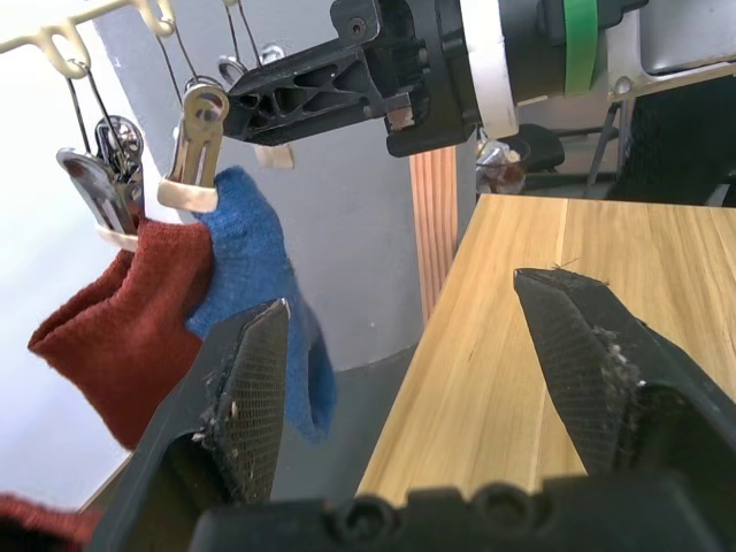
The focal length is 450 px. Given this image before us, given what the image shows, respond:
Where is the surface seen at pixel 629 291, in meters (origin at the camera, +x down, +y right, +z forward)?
(0.015, 0.225, 0.394)

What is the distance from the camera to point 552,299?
0.087m

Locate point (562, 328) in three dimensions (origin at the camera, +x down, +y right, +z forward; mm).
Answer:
(10, 35, 83)

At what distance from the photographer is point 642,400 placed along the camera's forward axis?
63mm

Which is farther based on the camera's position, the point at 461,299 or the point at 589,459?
the point at 461,299

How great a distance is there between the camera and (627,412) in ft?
0.214

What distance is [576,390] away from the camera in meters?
0.080

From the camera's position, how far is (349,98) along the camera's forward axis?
158 millimetres

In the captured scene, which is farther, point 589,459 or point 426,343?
point 426,343

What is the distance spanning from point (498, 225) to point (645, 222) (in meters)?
0.151

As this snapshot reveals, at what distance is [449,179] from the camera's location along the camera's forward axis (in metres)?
0.445

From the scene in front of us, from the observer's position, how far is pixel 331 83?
15.5 cm

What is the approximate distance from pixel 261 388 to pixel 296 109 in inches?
4.44

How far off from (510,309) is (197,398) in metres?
0.355

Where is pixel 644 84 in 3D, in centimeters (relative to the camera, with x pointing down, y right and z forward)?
(-6.1, 8.8, 14.5)

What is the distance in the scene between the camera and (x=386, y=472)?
11.40 inches

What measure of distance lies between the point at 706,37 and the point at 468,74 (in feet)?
0.227

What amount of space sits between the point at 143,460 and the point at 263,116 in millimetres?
132

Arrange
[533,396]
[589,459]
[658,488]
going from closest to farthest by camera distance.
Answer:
[658,488] < [589,459] < [533,396]

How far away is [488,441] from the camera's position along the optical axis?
0.987 feet

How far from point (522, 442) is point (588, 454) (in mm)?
244

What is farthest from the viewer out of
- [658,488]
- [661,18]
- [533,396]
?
[533,396]

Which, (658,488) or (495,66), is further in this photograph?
(495,66)
